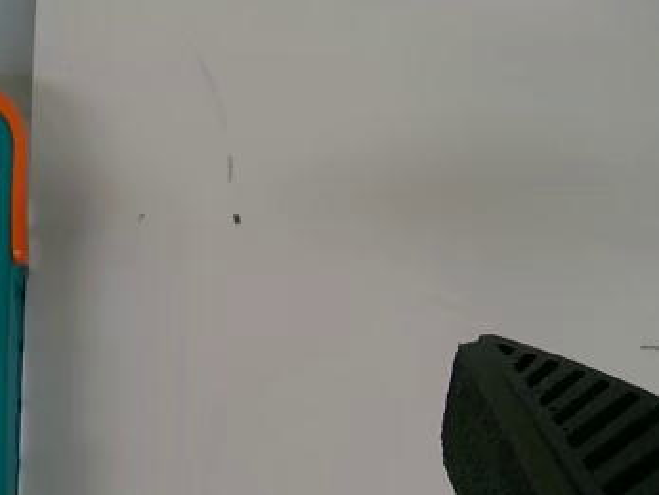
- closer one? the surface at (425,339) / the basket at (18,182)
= basket at (18,182)
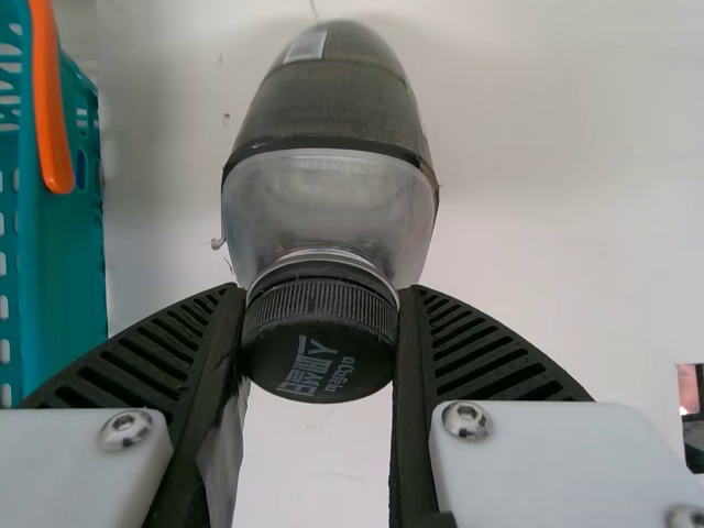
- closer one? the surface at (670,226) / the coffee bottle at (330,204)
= coffee bottle at (330,204)
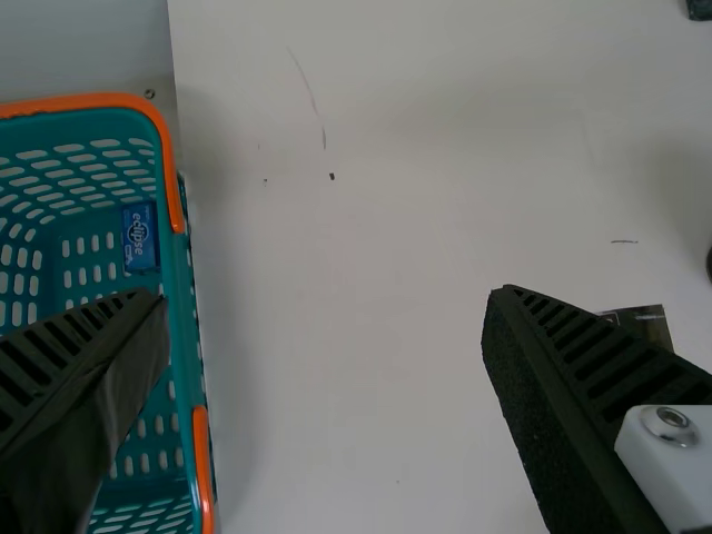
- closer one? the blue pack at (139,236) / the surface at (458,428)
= surface at (458,428)
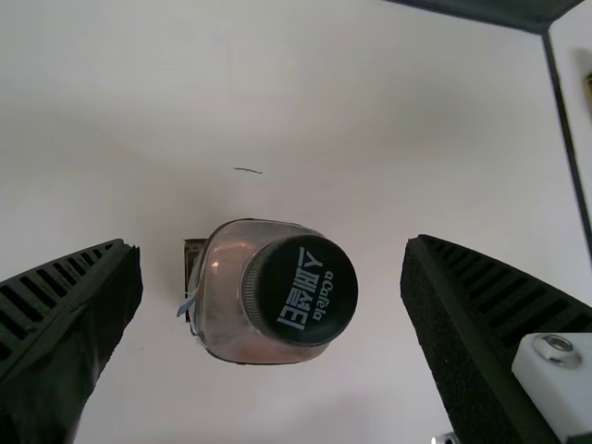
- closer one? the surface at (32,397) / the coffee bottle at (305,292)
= surface at (32,397)
